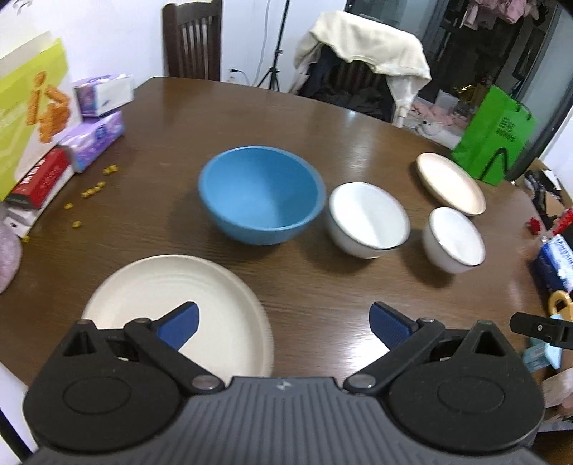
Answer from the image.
Seen from the camera, which is farther off, the point at x=315, y=363 or the point at x=489, y=167?
Answer:
The point at x=489, y=167
Seen from the camera, which is farther off, the point at x=376, y=94 or the point at x=456, y=108?
Answer:
The point at x=456, y=108
Seen from the camera, which is farther off, the point at x=309, y=370 or the point at x=220, y=232?
Answer:
The point at x=220, y=232
need distance the point at x=306, y=87 to the point at x=376, y=94
(in mm) A rough figure will do.
Answer:
About 380 millimetres
What is the distance between the camera and the point at x=306, y=87? (in mm) A rough figure will do.
Answer:
About 1221 millimetres
